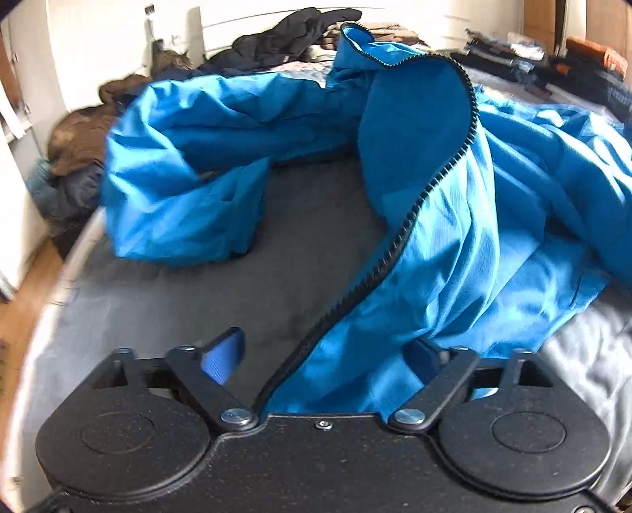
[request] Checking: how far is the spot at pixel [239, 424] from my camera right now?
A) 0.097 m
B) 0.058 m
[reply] B
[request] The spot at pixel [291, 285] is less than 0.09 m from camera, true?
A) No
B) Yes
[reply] A
